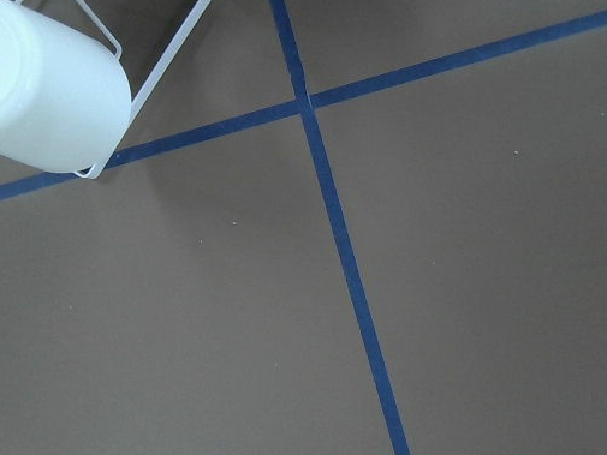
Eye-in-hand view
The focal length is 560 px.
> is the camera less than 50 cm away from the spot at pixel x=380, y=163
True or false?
True.
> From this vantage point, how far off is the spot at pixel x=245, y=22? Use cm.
38.3 cm.
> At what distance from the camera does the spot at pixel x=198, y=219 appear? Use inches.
15.2 in.
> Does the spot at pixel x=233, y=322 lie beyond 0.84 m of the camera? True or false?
False.
